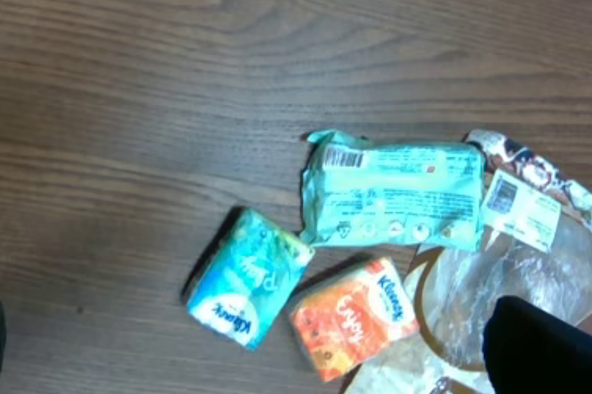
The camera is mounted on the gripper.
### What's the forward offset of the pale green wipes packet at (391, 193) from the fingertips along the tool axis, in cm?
21.1 cm ahead.

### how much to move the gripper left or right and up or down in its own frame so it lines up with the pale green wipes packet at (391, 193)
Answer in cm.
The gripper should go 9.9 cm right and 10.6 cm down.

